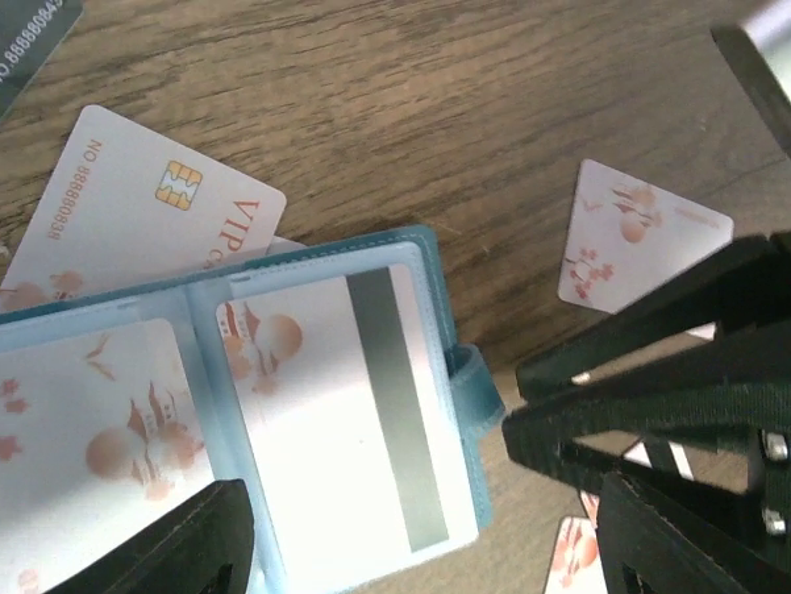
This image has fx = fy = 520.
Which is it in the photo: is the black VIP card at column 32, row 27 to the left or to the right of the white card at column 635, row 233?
left

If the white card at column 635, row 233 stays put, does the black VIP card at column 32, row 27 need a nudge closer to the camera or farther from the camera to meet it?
farther

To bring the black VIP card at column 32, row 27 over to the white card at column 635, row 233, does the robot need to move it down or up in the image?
down

